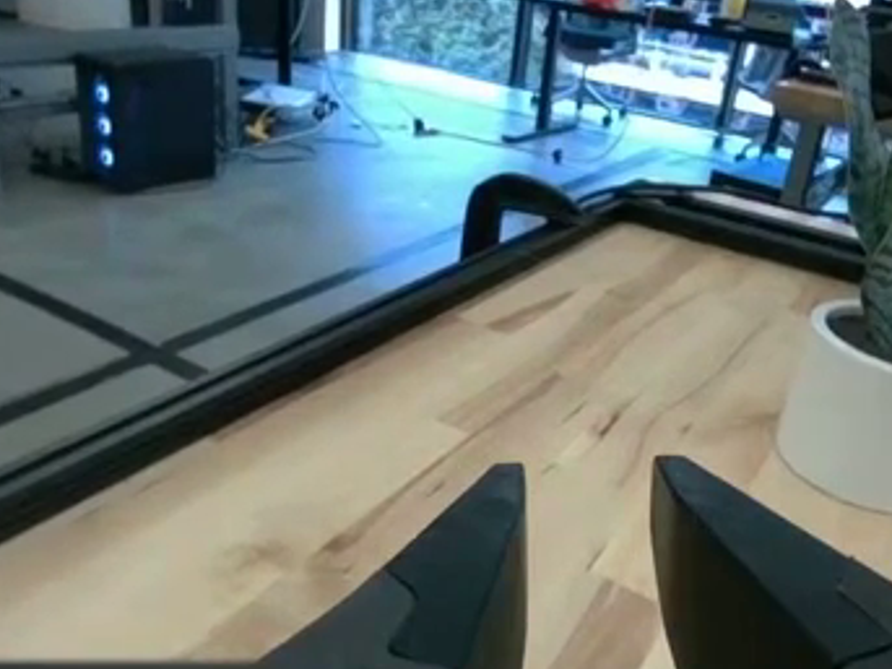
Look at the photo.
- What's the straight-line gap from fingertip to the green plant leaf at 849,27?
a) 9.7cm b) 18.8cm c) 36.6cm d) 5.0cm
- c
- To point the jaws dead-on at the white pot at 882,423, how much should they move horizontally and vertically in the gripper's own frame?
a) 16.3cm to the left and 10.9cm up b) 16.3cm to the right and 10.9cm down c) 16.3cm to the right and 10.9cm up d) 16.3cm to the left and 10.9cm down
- b
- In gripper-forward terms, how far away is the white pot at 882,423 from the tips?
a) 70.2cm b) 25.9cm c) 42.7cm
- b
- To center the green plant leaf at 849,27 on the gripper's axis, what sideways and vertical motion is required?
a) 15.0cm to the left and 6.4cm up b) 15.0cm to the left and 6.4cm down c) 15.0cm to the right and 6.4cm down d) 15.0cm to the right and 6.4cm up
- d
